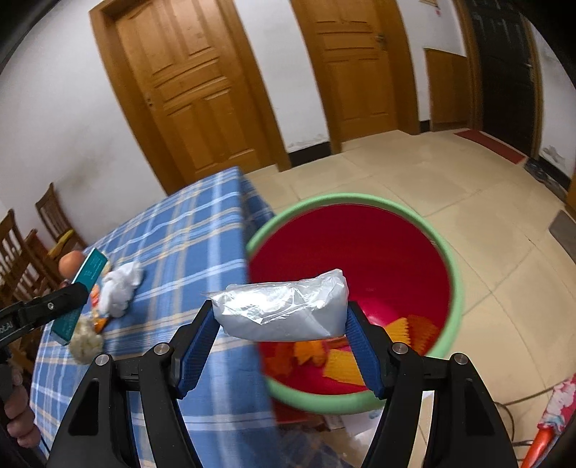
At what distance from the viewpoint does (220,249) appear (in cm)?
24.8

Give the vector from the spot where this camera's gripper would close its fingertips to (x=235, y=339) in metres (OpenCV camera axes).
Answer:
(-0.039, 0.038, 0.035)

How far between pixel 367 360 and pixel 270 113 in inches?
62.88

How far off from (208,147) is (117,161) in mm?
747

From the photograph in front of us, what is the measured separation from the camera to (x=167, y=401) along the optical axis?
47mm

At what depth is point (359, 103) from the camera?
5.155 feet

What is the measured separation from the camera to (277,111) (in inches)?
52.75

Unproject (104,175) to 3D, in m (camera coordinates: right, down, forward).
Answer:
(-1.382, -0.547, 1.251)

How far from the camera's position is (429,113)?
151.3 centimetres

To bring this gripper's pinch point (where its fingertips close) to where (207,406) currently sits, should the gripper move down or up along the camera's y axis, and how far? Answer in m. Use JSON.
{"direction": "down", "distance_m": 0.082}

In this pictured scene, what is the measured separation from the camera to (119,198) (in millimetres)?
1413

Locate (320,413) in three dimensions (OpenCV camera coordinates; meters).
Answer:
(0.027, 0.117, 0.123)

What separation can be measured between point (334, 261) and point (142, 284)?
0.279 m

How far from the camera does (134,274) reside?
24.0cm

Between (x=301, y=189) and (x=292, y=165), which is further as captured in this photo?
(x=292, y=165)

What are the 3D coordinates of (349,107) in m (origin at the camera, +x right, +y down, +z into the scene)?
(0.573, -1.200, 1.586)

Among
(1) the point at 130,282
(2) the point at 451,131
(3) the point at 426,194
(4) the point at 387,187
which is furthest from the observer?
(2) the point at 451,131

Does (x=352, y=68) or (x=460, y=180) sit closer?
(x=460, y=180)

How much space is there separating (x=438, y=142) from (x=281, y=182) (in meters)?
1.466

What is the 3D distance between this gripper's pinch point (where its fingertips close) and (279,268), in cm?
18.0

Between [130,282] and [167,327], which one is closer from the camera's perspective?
[167,327]

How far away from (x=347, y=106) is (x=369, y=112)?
0.785 feet

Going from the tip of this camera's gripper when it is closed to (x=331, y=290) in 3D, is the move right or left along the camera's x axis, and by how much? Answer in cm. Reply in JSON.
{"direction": "right", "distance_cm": 2.0}

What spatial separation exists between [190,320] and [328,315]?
0.146m

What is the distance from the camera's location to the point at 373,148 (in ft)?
5.167

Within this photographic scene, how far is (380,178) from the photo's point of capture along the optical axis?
4.123 feet

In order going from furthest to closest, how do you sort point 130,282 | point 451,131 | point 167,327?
point 451,131 → point 130,282 → point 167,327
